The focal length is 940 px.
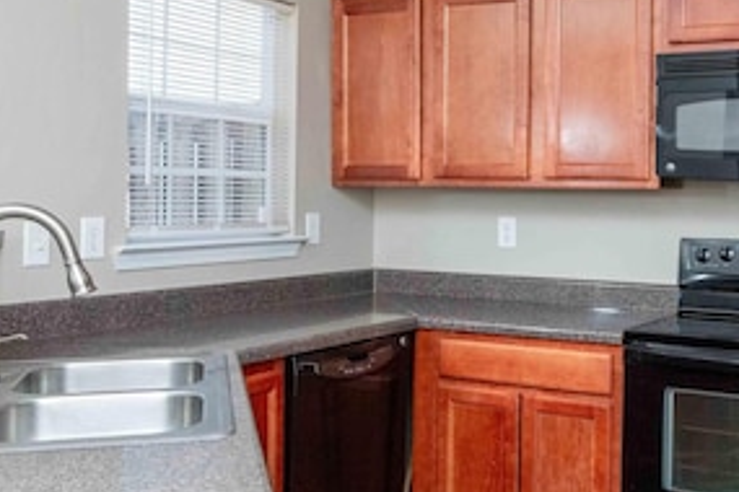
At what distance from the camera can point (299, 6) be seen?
3528 millimetres

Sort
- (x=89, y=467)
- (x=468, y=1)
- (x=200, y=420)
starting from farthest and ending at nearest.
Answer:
(x=468, y=1), (x=200, y=420), (x=89, y=467)

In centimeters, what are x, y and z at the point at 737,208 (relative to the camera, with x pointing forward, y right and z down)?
(307, 127, -12)

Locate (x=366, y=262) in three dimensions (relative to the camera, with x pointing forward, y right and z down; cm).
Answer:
(394, 0, 7)

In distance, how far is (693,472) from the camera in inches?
103

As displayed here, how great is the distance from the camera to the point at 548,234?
11.6ft

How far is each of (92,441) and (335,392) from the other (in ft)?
3.66

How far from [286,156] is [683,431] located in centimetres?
174

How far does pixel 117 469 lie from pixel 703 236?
2.23 metres

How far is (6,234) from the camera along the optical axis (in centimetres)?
265

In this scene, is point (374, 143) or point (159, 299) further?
point (374, 143)

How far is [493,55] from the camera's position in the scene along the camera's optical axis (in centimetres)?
328

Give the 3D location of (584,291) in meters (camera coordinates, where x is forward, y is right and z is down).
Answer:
(3.41, 0.80, 0.17)

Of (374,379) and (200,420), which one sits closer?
(200,420)

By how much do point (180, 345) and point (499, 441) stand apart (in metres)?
1.07

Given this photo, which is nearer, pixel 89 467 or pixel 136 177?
pixel 89 467

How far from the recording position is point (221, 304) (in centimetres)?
323

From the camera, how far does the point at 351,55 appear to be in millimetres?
3626

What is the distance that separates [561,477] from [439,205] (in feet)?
4.22

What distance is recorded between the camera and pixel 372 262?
3968mm

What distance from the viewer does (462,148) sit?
3382 mm

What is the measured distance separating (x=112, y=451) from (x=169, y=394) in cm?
48

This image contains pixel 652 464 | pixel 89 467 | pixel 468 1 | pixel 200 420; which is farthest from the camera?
pixel 468 1
